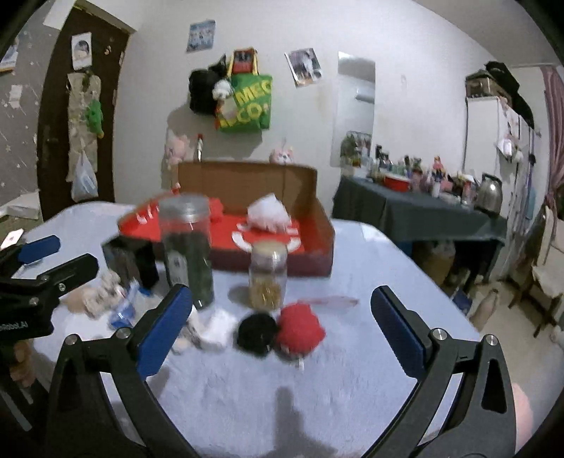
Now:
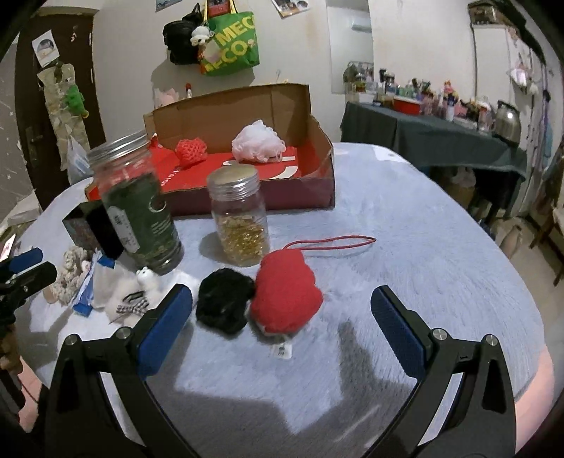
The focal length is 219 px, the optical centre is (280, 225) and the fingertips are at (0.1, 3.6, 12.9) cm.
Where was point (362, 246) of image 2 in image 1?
[348, 307]
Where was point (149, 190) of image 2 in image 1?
[204, 244]
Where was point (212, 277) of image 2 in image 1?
[250, 316]
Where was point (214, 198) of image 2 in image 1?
[254, 262]
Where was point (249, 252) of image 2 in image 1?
[269, 303]
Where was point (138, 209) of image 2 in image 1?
[192, 257]
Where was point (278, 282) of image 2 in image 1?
[297, 321]
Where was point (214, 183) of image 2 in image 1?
[258, 251]
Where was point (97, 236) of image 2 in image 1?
[139, 269]
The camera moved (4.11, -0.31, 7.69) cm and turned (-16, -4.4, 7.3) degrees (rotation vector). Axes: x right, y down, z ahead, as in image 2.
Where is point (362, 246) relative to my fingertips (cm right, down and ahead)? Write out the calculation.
Same point in image 1: (348, 307)
Lens distortion: too large to triangulate
Depth: about 18.9 cm
Right of the camera: about 7.5 cm
Down from the camera: about 2.0 cm
Offset = (right, down, depth) - fingertips = (7.5, 2.0, 18.9) - (0.1, 3.6, 12.9) = (7.4, -1.6, 6.0) cm
If I closed now, would that point be between the fingertips? no
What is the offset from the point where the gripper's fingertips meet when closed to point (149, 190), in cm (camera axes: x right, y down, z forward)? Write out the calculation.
Same point in image 1: (204, 244)
Lens distortion: too large to triangulate
Depth: about 14.8 cm
Right of the camera: about -10.3 cm
Down from the camera: about -2.7 cm
Offset = (right, down, depth) - fingertips = (-10.3, -2.7, 14.8) - (0.1, 3.6, 12.9) = (-10.4, -6.3, 1.9) cm
If I closed now, would that point be between the fingertips? no
